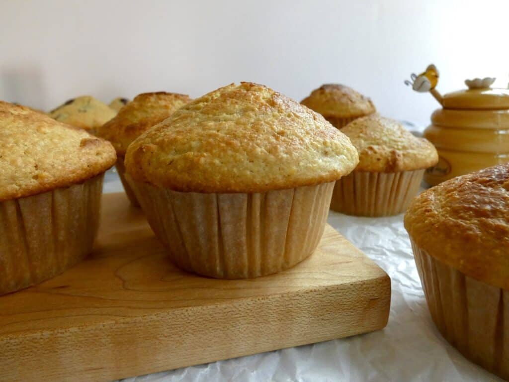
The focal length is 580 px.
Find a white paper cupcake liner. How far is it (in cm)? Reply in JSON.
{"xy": [236, 228], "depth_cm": 19.9}
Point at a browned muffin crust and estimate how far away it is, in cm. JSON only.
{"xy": [241, 145], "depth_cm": 18.9}
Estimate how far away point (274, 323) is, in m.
0.194
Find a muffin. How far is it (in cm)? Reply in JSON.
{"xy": [239, 180], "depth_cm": 18.5}
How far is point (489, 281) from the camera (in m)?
0.167
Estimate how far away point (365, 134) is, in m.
0.307
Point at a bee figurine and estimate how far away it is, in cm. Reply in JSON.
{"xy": [426, 82], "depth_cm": 33.3}
